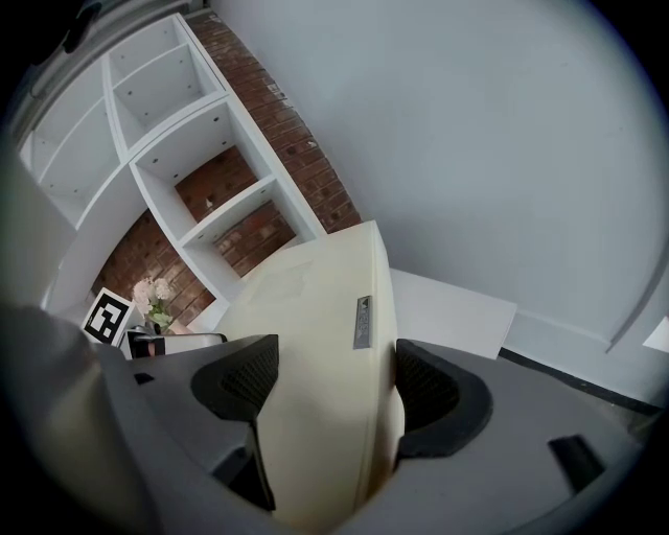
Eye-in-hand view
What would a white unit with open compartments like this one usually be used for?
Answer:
It's normally used for storing or displaying things such as books and ornaments.
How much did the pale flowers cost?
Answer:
Can't tell from the photo.
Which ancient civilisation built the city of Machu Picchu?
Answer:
Machu Picchu was built by the Inca.
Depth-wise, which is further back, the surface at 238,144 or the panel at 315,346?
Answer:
The more distant is the surface at 238,144.
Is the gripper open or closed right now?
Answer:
Open, around a cream-coloured object.
